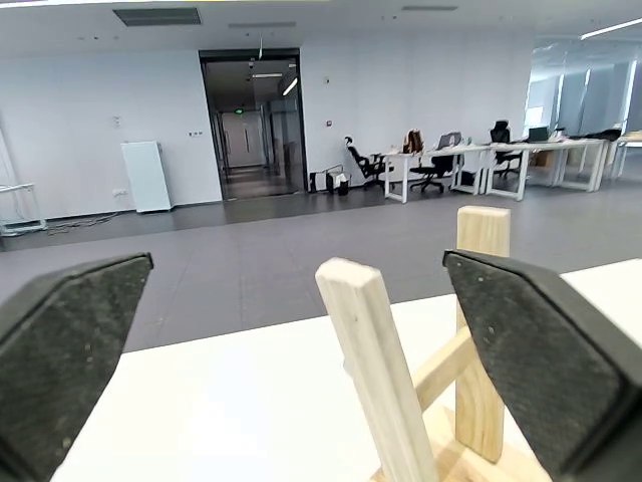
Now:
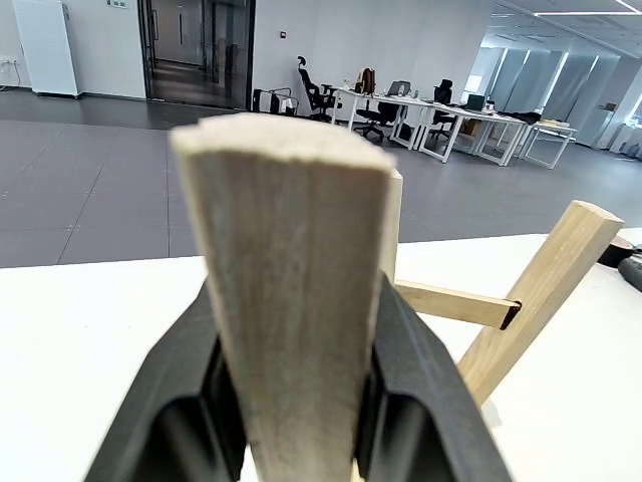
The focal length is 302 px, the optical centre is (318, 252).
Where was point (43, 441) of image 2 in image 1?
out of view
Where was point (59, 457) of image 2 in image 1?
out of view
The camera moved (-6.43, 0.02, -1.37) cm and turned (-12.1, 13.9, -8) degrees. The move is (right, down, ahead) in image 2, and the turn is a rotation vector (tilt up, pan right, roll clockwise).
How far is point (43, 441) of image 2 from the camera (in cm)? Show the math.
In image 1: out of view, so can't triangulate
Depth by eye ~ 24.4 cm
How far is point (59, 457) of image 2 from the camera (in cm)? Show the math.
In image 1: out of view, so can't triangulate
Depth by eye ~ 23.8 cm
